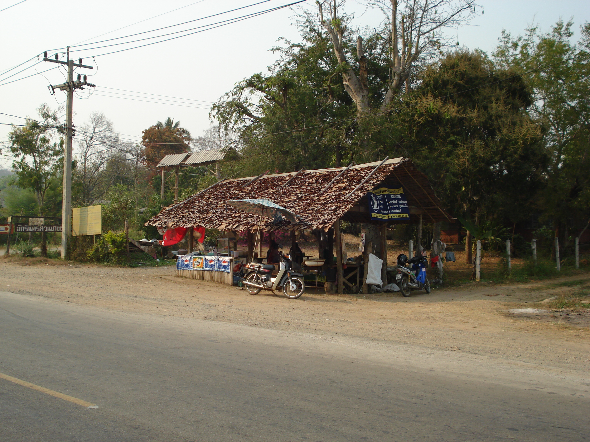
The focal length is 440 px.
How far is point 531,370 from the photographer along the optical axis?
235 inches

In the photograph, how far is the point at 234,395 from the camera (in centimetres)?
469

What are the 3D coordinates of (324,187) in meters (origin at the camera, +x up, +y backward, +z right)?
(1.17, -15.35, 1.02)

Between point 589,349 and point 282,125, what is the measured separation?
841 inches

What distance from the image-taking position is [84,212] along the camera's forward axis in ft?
73.7

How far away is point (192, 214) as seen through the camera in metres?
17.3

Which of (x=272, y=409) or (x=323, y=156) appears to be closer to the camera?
(x=272, y=409)

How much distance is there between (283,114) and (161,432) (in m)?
24.0

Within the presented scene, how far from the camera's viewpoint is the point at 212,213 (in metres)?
16.6

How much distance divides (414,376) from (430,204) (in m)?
12.1

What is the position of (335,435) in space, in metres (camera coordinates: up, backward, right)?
(-1.86, -3.82, 0.35)

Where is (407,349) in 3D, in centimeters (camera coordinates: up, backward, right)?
(-205, -701, 180)

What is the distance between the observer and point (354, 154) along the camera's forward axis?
81.8ft

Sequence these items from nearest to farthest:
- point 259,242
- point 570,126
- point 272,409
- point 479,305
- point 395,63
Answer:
point 272,409 < point 479,305 < point 259,242 < point 570,126 < point 395,63

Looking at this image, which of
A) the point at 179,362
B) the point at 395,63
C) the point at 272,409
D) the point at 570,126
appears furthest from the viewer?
the point at 395,63

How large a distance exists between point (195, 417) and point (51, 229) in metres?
22.3

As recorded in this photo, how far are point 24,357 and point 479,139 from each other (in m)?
19.1

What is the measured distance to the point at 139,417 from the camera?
4152 millimetres

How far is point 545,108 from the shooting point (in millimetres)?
23078

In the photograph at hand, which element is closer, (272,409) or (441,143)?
(272,409)

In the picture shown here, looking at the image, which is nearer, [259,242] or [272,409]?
[272,409]

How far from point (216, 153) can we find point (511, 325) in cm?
3071

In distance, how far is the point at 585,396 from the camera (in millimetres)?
4953
